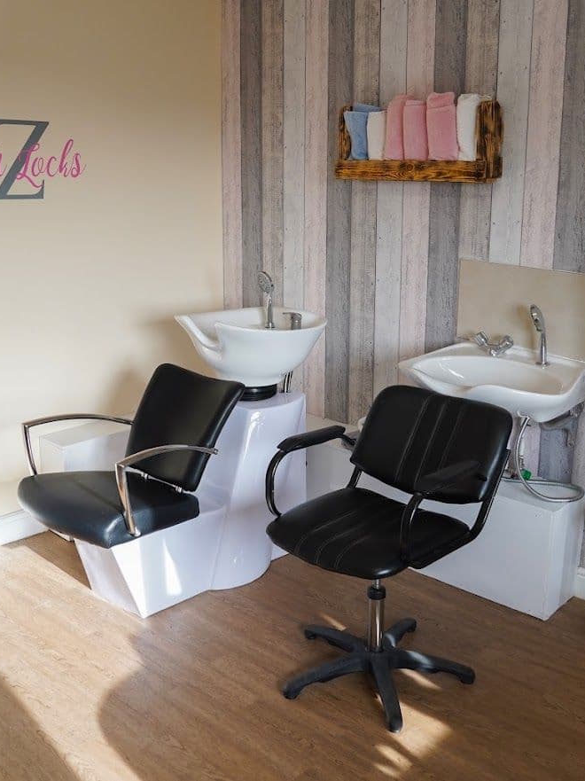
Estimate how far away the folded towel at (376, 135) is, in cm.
369.7
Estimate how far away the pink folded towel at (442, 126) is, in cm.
344.9
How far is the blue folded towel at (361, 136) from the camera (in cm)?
375.2
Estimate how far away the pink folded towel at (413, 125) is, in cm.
354.7
